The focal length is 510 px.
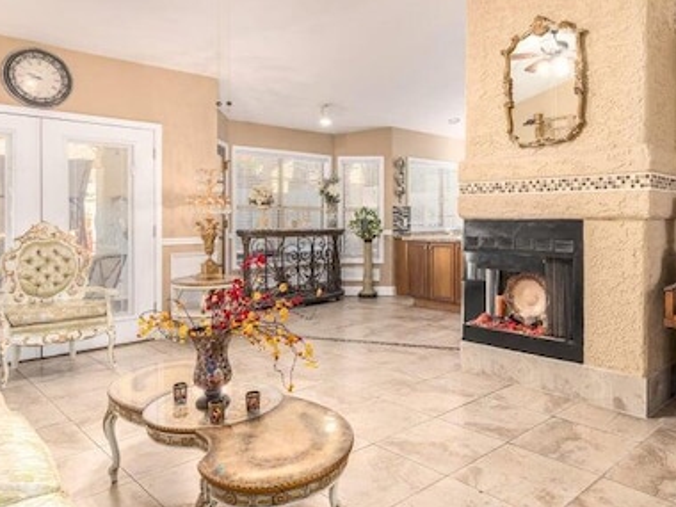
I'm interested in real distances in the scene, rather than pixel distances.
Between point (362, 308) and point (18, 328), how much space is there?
3.83m

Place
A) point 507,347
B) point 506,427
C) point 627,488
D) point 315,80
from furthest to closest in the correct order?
point 315,80
point 507,347
point 506,427
point 627,488

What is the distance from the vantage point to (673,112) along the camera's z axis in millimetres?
3042

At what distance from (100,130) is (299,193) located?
11.7 feet

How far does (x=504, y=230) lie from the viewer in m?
3.58

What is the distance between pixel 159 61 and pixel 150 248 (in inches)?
74.5

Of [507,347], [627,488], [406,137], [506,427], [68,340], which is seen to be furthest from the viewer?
[406,137]

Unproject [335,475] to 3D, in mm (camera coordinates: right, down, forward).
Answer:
(4, 722, 1769)

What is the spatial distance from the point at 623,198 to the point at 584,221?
31cm

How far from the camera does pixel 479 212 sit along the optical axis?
3715 mm

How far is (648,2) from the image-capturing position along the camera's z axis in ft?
8.91

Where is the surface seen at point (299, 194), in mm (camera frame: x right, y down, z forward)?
(-572, -966, 8312)

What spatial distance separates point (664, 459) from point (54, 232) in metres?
4.71

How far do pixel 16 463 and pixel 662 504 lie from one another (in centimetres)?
236

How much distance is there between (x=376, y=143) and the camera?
7.98 metres

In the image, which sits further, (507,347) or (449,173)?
(449,173)

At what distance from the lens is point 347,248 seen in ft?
26.8

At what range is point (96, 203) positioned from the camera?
525cm

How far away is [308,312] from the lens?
6734 mm

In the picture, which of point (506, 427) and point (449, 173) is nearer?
point (506, 427)

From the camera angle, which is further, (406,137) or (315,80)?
(406,137)

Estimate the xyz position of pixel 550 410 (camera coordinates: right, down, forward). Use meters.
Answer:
(1.32, 0.96, 3.11)

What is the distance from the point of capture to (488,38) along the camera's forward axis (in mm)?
3647
